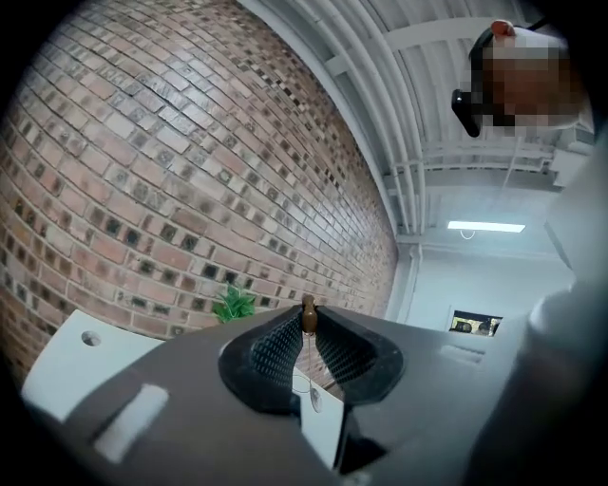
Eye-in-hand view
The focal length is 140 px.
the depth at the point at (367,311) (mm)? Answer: The camera is 1664 mm from the point at (367,311).
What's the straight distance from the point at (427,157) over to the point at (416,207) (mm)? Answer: Roughly 951 mm in a straight line.
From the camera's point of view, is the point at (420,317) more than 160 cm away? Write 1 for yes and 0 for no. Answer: 1
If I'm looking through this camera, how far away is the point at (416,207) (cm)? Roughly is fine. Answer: 188 cm, roughly.
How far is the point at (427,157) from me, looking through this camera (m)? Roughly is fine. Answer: It's about 1.11 m away.
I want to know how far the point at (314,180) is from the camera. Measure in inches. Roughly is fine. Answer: That's 29 in.
